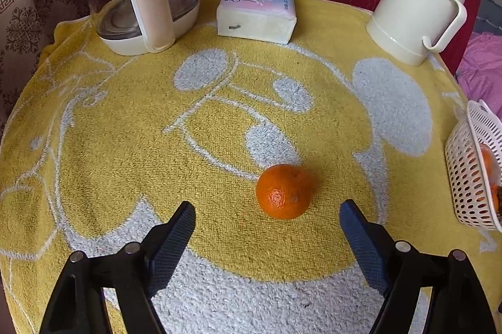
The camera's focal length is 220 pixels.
Can you measure the bench at column 103, row 138 to the yellow cartoon towel at column 135, row 138?
=> 3.5 cm
The tangerine at column 284, row 191 width?
=> 4.0 cm
